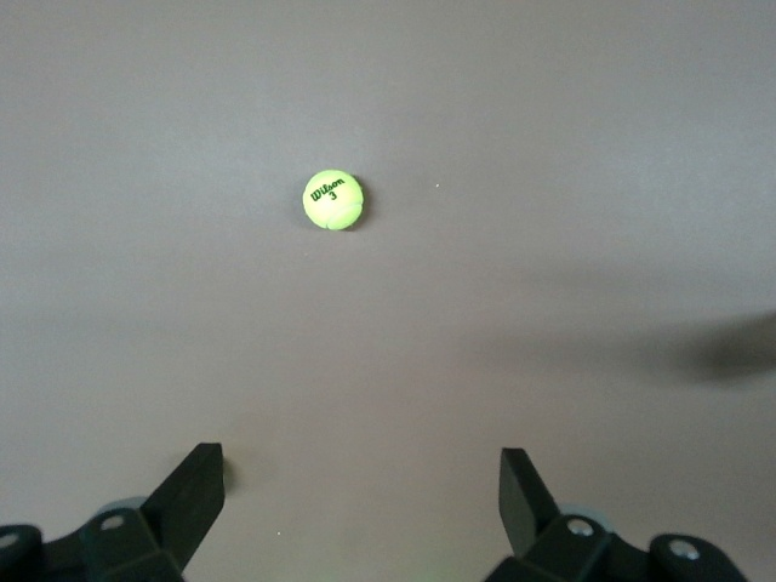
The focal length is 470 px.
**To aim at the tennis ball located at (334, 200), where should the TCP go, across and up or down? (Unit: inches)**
2.1 in to the left; 5.4 in up.

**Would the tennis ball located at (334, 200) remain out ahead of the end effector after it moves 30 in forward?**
No.

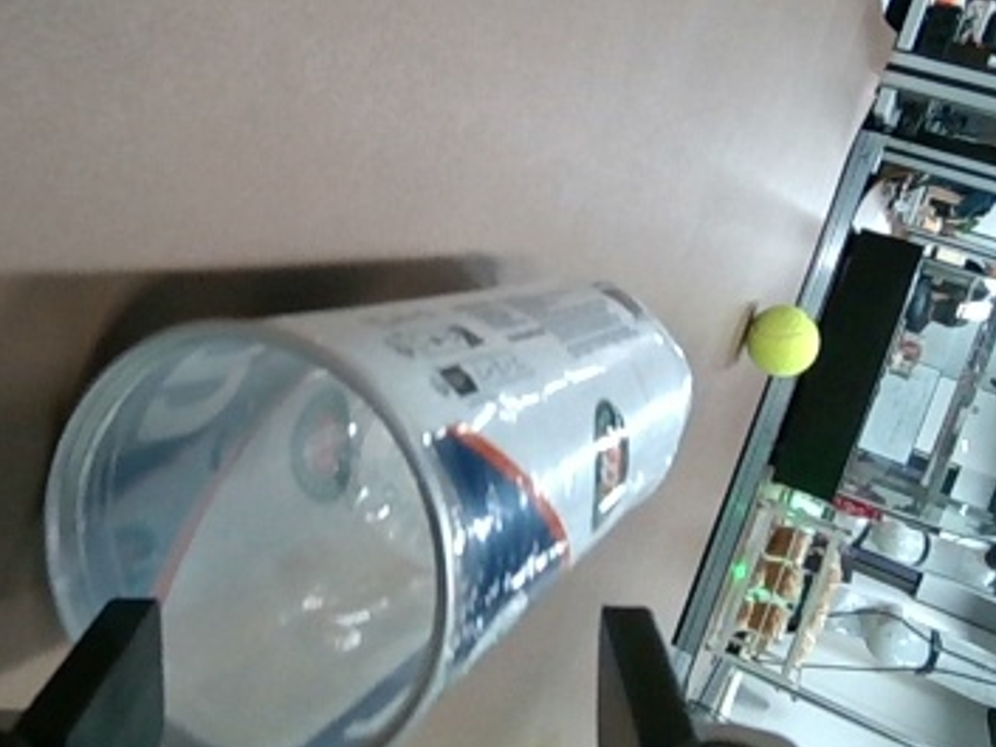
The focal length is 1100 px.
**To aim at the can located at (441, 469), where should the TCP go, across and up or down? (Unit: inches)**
0.4 in to the right; 1.3 in up.

